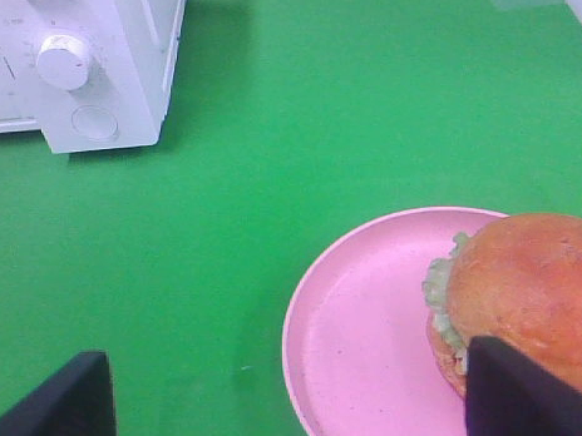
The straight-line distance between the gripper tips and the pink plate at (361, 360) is 27.6 cm.
